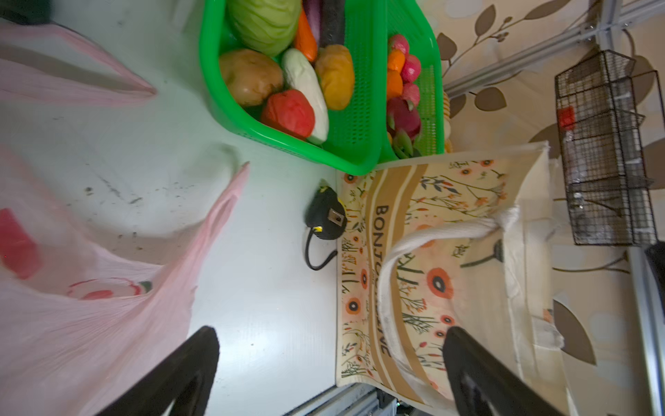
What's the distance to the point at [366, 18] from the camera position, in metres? 0.413 metres.
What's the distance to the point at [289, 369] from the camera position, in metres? 0.337 metres.
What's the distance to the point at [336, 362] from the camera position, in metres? 0.403 metres.
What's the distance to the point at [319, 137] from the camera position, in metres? 0.366 metres.
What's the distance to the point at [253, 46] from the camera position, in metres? 0.284 metres.
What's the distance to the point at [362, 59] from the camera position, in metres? 0.405 metres.
